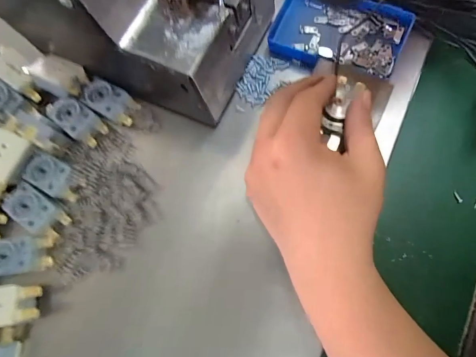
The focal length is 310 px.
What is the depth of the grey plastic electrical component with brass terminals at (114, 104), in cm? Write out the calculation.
Endpoints: (82, 90), (132, 122)
Physical size ≈ 5.1 cm
Apparent size = √((132 − 82)² + (122 − 90)²) = 59 px
Depth = focal length × physical size / apparent size = 310 × 5.1 / 59 = 26.8 cm
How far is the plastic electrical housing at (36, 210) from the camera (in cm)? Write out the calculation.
Endpoints: (17, 184), (68, 224)
Physical size ≈ 5.1 cm
Apparent size = √((68 − 17)² + (224 − 184)²) = 65 px
Depth = focal length × physical size / apparent size = 310 × 5.1 / 65 = 24.3 cm
